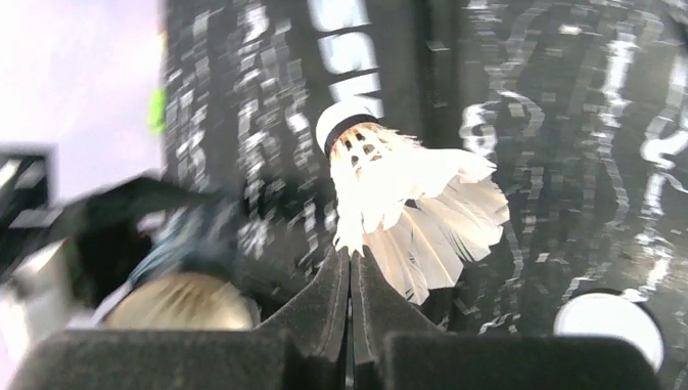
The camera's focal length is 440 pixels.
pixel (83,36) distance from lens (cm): 66.6
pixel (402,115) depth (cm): 39.8
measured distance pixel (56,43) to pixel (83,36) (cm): 3.8
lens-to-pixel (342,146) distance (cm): 15.8
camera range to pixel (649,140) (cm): 27.9
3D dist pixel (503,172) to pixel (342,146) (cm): 22.9
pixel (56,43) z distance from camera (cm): 64.3
